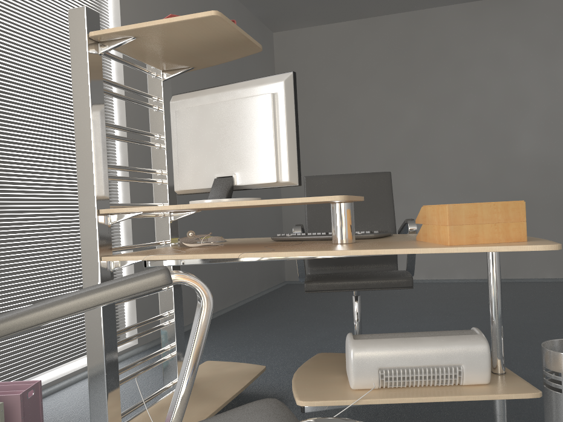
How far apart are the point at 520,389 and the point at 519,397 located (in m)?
0.05

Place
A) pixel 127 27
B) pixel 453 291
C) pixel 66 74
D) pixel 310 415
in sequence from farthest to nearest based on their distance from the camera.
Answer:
pixel 453 291
pixel 66 74
pixel 310 415
pixel 127 27

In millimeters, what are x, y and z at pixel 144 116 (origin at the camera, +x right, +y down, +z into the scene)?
(-930, -638, 3666)

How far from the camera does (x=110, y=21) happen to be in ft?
11.4

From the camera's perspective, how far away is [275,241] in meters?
2.17

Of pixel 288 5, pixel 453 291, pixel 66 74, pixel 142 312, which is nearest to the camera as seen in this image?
pixel 66 74

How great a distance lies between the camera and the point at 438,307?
4404 millimetres

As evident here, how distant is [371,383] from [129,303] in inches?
87.5

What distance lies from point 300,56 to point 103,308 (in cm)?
506

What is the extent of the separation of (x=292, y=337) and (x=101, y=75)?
231 cm

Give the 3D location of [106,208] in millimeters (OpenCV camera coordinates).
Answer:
(-598, -7, 1842)

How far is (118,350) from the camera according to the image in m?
3.31

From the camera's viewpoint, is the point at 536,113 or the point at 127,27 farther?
the point at 536,113

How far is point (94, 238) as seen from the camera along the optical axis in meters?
1.80

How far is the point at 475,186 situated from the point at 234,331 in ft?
10.6

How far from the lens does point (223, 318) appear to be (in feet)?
14.5

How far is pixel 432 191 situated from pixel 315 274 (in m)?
3.70

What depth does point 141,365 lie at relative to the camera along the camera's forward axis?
313 cm

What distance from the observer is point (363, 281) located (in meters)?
2.37

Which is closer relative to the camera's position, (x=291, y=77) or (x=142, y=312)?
(x=291, y=77)

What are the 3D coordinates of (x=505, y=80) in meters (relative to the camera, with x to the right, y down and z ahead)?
(2.35, -1.37, 5.61)

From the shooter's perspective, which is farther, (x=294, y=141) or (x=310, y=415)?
(x=310, y=415)

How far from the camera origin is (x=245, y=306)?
16.3ft
